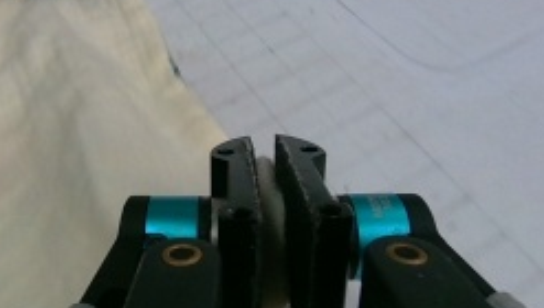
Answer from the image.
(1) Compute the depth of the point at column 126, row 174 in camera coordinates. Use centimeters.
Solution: 20.2 cm
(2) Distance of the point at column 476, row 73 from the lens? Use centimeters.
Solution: 25.8 cm
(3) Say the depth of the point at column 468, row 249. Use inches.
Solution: 8.0 in
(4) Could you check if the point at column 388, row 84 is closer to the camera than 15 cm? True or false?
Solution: False
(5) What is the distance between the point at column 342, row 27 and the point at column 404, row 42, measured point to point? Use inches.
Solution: 1.3 in
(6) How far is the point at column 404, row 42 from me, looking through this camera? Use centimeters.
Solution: 26.8 cm
